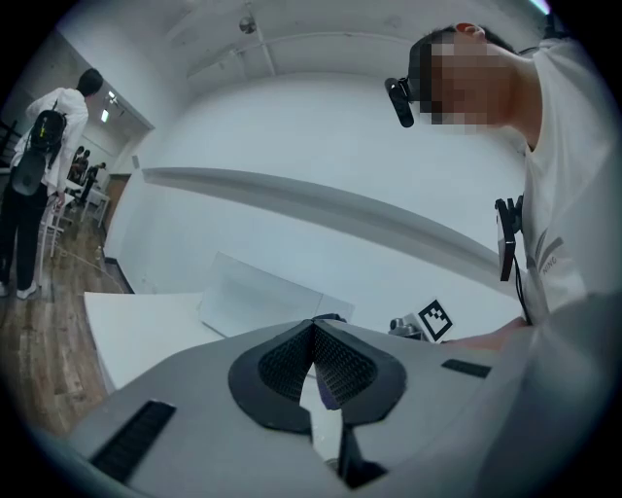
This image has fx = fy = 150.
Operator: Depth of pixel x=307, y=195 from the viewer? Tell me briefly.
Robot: In camera coordinates, pixel x=307, y=195 has a depth of 34.3 inches.
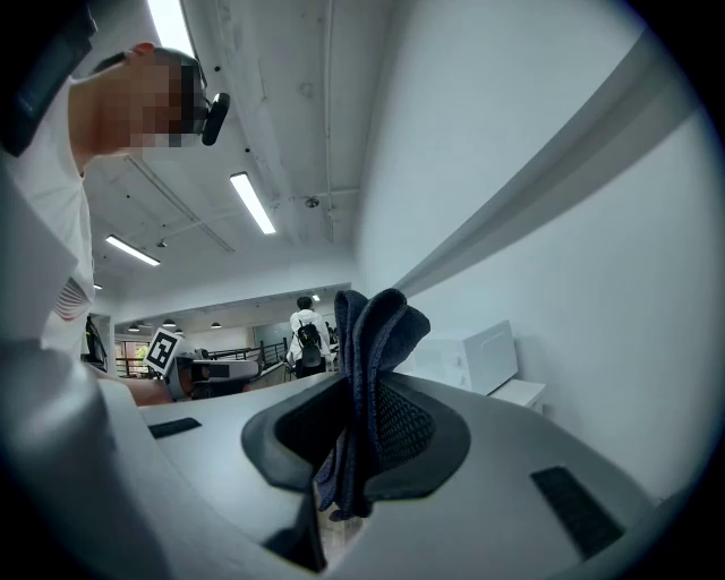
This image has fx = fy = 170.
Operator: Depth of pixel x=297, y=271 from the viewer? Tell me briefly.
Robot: In camera coordinates, pixel x=297, y=271 has a depth of 144.6 inches.
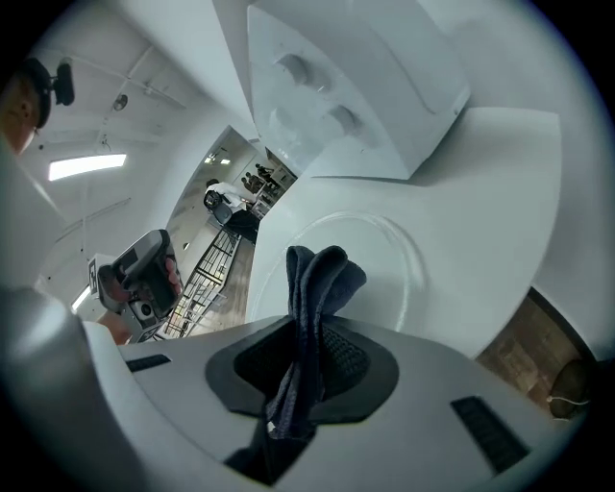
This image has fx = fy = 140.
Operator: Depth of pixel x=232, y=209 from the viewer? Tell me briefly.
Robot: In camera coordinates, pixel x=232, y=209 has a depth of 72.7 inches.
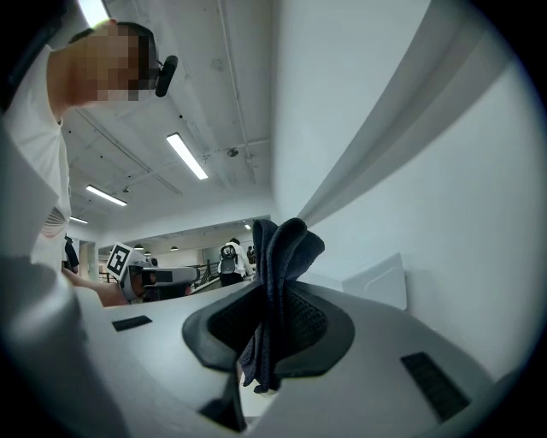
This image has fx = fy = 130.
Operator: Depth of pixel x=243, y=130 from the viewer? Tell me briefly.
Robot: In camera coordinates, pixel x=243, y=130 has a depth of 73.4 inches.
